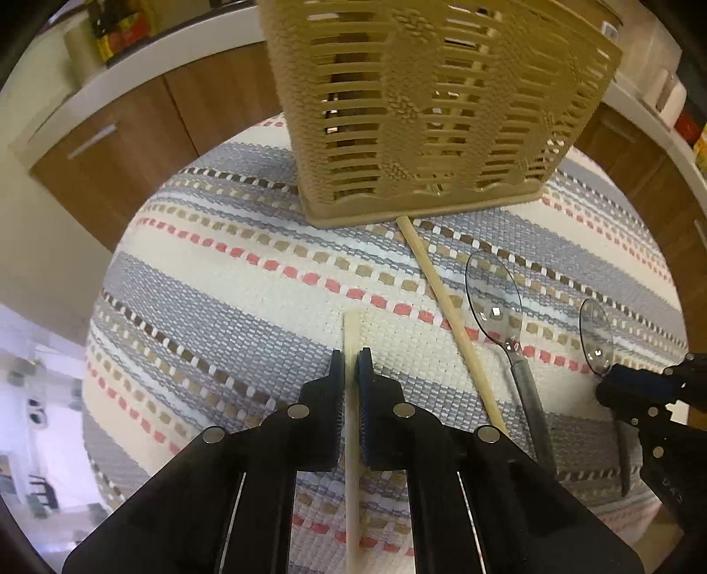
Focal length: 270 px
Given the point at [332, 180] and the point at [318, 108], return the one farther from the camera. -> Of the point at [332, 180] and the point at [318, 108], the one sitting further away is the point at [332, 180].
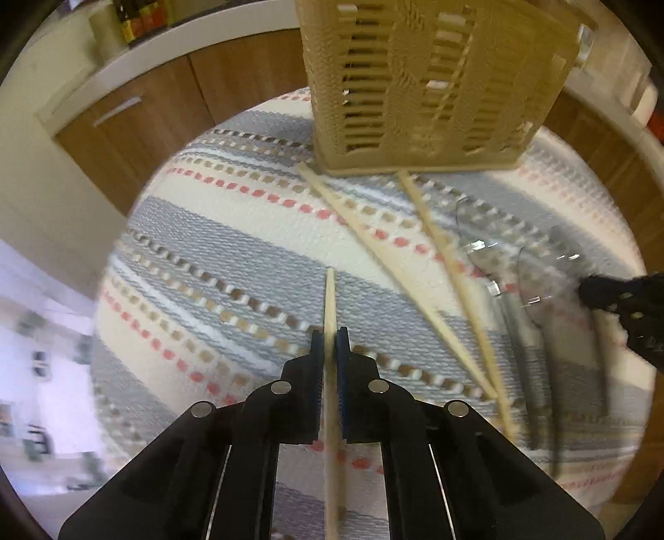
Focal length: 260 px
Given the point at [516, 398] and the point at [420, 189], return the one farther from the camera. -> Of the point at [516, 398] and the point at [420, 189], the one sitting further away is the point at [420, 189].
